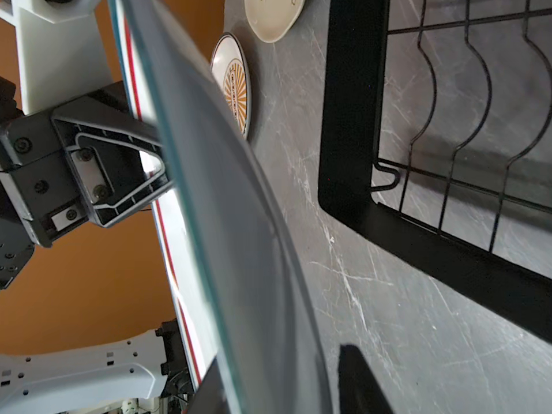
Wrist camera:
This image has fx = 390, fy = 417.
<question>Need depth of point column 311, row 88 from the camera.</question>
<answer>roughly 42.5 centimeters</answer>
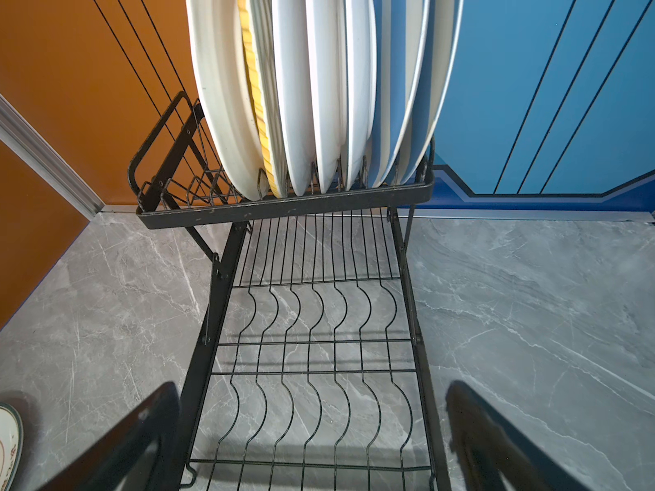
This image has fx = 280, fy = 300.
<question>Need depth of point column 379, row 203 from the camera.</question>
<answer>roughly 22.9 centimeters</answer>
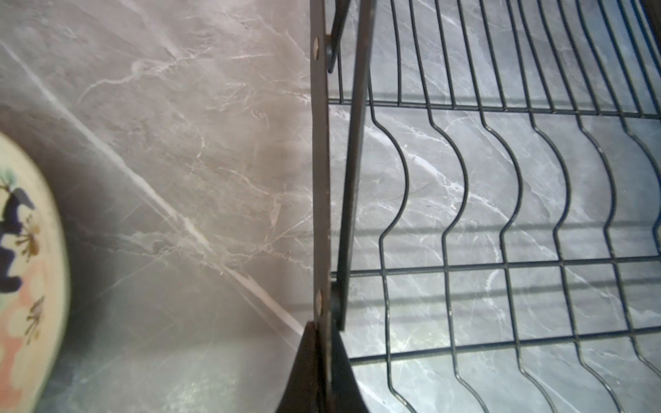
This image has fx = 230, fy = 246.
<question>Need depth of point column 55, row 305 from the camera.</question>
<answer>roughly 10.3 centimeters</answer>
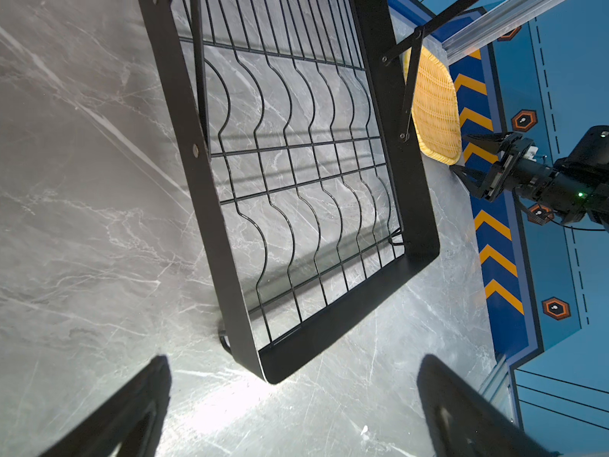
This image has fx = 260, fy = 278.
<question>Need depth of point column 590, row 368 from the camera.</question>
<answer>roughly 55.0 centimeters</answer>
